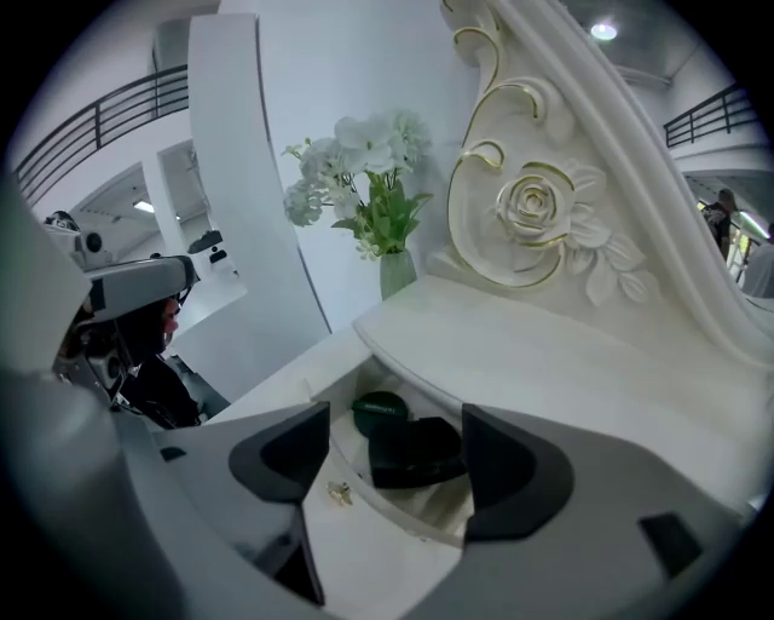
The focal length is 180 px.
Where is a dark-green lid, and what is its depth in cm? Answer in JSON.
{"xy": [377, 408], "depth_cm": 16.9}
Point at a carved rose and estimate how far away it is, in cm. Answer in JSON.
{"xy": [532, 207], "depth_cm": 10.4}
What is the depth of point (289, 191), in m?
0.131
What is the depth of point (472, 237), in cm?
17.1
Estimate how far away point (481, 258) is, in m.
0.174
